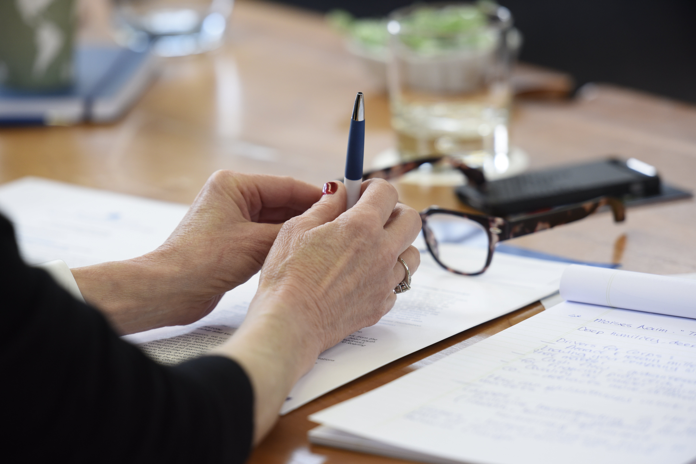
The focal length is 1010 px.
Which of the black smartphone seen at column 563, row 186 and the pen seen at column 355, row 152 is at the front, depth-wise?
pen
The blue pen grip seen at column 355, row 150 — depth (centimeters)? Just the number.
56.9
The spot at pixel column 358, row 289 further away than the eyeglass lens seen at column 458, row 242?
No
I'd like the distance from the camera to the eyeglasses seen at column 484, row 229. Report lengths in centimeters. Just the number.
64.0
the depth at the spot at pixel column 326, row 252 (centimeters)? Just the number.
52.9
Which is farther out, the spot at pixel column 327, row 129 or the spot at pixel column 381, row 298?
spot at pixel column 327, row 129
